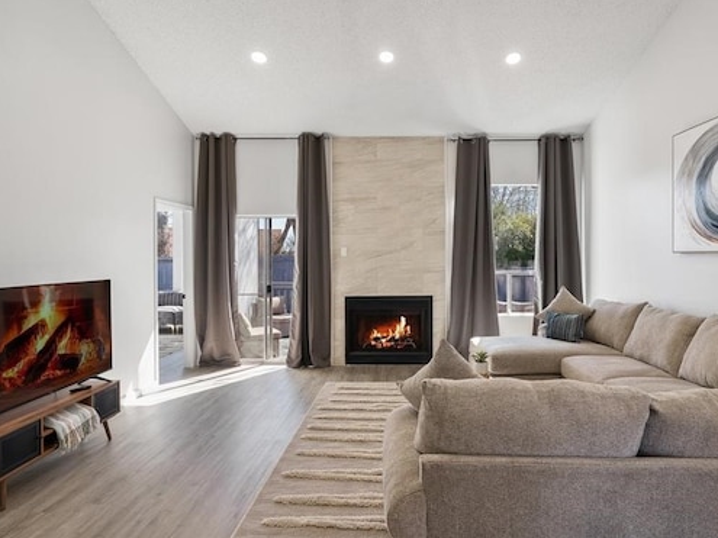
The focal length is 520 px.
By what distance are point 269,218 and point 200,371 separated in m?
1.99

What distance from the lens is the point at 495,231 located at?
21.2 feet

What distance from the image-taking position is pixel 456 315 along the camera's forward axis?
632 centimetres

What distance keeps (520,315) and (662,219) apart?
7.69 feet

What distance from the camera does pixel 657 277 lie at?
178 inches

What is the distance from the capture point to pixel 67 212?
13.4 feet

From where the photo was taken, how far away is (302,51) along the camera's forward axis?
193 inches

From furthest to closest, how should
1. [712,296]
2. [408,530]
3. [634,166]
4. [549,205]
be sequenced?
1. [549,205]
2. [634,166]
3. [712,296]
4. [408,530]

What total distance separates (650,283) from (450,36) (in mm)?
2896

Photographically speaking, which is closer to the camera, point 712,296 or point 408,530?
point 408,530

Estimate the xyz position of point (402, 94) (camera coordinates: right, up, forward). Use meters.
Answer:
(0.47, 1.87, 5.54)

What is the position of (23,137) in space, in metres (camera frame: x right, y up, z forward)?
(-2.22, 0.88, 3.62)

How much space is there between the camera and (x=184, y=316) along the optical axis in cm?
655

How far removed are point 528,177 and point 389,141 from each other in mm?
1788

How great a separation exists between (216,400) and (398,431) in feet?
10.3

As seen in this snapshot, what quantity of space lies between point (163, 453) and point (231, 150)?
12.9 ft

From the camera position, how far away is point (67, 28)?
4094mm

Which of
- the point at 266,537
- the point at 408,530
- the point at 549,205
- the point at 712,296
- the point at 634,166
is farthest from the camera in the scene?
the point at 549,205

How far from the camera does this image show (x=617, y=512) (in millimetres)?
1568

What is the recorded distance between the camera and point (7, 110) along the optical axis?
3.47 metres

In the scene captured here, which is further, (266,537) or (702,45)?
(702,45)

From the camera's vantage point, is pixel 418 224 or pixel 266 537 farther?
pixel 418 224

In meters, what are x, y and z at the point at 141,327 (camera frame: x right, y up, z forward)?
(-2.10, -0.56, 5.25)
